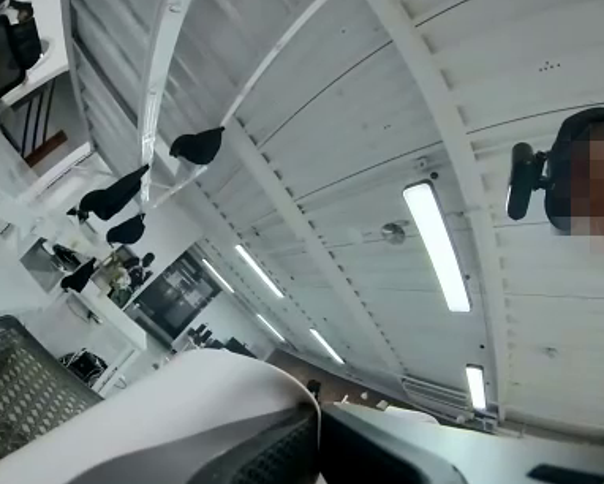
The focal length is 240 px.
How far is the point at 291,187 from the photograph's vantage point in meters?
2.594

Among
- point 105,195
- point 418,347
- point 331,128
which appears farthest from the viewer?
point 418,347

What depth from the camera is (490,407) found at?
231.8cm

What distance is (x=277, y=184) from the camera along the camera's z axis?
8.611 ft

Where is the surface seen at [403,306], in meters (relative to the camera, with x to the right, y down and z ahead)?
(1.184, 0.721, 2.549)

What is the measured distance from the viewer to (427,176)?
1598 mm

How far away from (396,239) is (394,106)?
912 mm

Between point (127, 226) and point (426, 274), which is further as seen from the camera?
point (426, 274)

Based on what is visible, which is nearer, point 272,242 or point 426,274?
point 426,274

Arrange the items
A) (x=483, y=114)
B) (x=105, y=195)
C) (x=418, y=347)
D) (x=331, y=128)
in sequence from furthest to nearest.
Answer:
(x=418, y=347) → (x=331, y=128) → (x=483, y=114) → (x=105, y=195)

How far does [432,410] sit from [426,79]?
4.573 metres

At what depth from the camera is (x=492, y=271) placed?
4.942ft

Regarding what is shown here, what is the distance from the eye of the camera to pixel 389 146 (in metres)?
1.658

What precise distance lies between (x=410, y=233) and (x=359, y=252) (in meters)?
0.660

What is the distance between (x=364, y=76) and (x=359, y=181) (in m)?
0.817

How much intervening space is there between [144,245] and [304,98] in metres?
3.829

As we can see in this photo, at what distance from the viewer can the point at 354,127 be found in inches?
68.51

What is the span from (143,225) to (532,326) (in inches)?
125.35

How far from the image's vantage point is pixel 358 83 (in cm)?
150.5

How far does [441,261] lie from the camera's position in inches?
59.52

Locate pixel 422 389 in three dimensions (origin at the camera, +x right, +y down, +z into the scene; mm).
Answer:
(1943, 2310, 3075)

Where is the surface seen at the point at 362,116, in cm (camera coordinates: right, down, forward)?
(42.9, -92.3, 164.7)

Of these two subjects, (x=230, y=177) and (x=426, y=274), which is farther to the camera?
(x=230, y=177)
